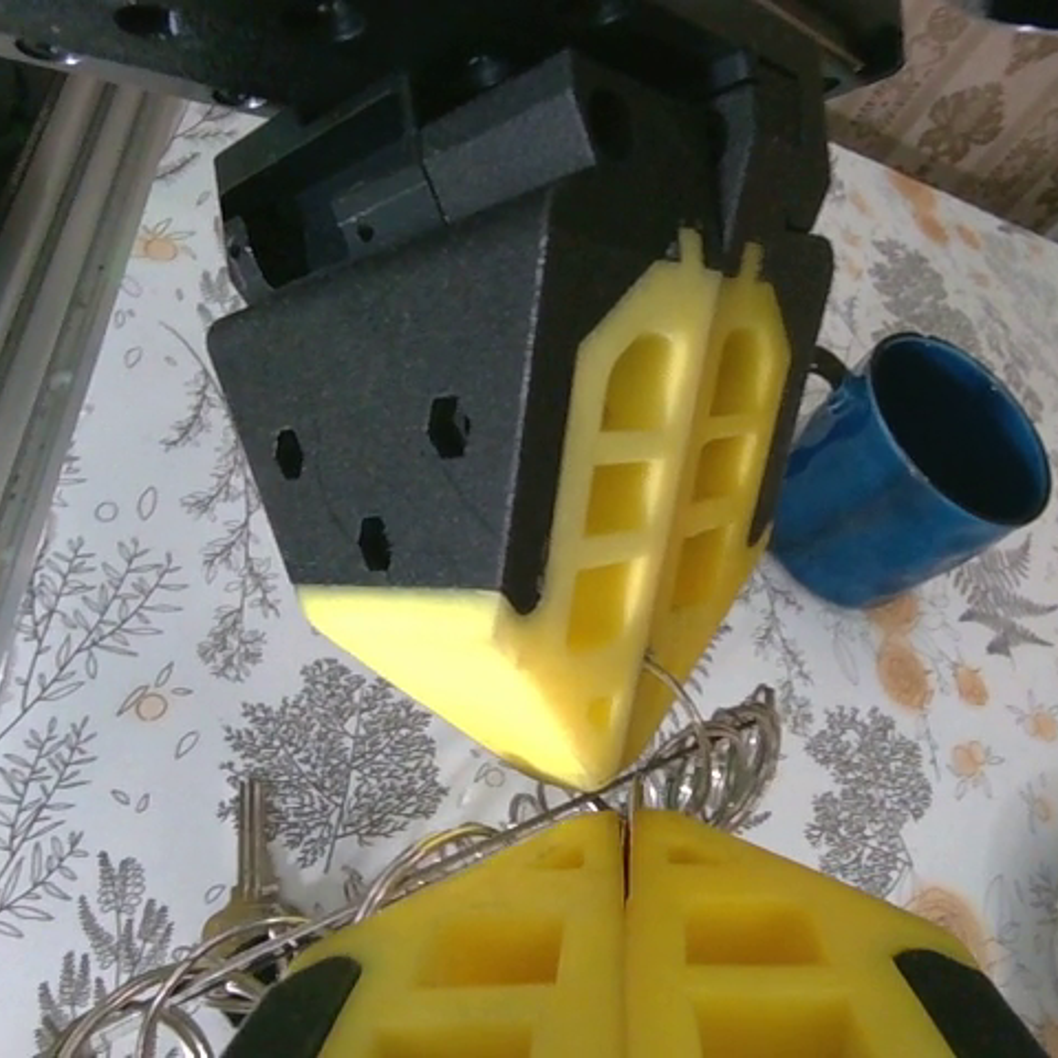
the mug measured width	0.079 meters
the mug real-world length	0.115 meters
distance from camera to the mug	0.300 meters
